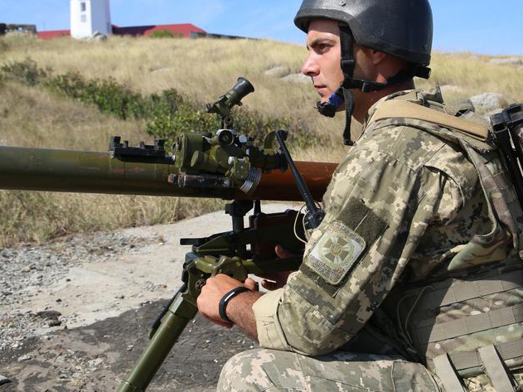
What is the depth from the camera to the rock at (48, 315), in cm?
441.4
